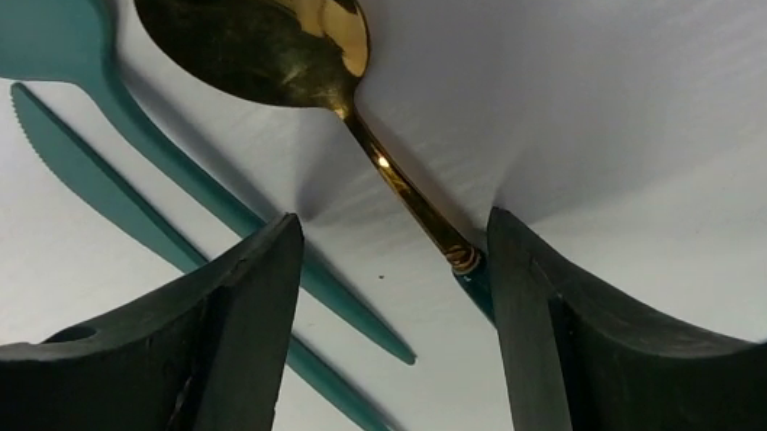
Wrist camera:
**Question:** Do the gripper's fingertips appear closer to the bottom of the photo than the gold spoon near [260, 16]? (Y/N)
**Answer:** Y.

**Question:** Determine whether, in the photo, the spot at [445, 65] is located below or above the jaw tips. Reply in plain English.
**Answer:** In the photo, the spot at [445, 65] is above the jaw tips.

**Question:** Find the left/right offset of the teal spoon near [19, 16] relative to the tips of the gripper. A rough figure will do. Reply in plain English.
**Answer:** Estimate: 7cm to the left.

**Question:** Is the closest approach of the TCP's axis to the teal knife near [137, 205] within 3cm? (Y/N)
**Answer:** N

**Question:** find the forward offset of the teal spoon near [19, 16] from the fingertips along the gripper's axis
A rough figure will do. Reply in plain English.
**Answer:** 1cm along the approach axis.

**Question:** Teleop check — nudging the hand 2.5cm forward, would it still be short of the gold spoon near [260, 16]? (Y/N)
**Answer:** N

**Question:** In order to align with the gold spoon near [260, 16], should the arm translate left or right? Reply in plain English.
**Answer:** Looks like left.

